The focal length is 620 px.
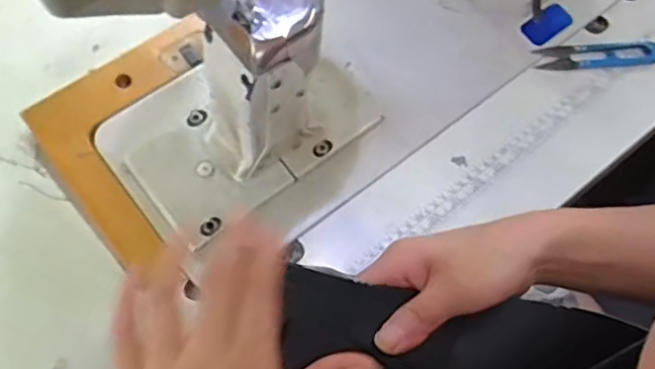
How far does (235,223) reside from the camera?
0.504 metres

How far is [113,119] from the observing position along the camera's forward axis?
1.759ft

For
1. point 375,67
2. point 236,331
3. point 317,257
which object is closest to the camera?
point 236,331

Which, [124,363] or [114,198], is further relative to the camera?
[114,198]

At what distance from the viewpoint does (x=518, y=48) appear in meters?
0.598

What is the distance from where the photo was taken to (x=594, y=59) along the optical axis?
589 millimetres

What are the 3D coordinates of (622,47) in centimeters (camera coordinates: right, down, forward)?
(28.6, -13.4, 59.3)

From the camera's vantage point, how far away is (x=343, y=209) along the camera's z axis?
0.521 metres

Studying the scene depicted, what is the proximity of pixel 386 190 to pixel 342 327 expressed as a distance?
7.16 inches

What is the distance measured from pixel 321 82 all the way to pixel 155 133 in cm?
15.0

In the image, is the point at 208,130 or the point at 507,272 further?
the point at 208,130

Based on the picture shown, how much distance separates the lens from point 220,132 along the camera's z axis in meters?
0.504

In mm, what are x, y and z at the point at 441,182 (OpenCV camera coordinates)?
(98, -2, 530)

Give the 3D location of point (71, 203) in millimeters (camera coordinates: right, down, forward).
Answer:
(-217, 16, 531)

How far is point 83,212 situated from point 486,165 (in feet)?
1.133

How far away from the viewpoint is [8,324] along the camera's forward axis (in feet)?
1.618

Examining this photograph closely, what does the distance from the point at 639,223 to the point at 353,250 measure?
214mm

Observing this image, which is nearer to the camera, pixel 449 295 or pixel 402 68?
pixel 449 295

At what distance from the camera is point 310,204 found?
1.712 ft

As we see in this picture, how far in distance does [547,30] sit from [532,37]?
19 mm

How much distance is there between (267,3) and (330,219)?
20.7 centimetres

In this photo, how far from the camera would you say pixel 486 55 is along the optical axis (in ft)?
1.955

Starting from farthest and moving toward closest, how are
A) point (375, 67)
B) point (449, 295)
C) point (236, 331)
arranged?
point (375, 67) > point (449, 295) > point (236, 331)
